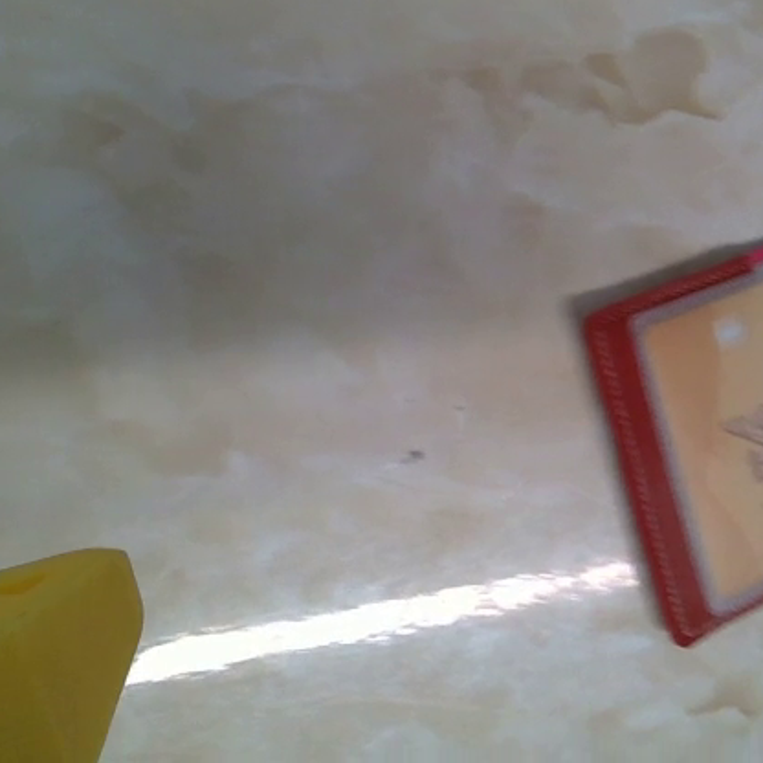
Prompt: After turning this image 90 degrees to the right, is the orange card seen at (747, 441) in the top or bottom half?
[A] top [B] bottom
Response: [B] bottom

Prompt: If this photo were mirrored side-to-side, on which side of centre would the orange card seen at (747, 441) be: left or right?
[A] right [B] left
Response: [B] left

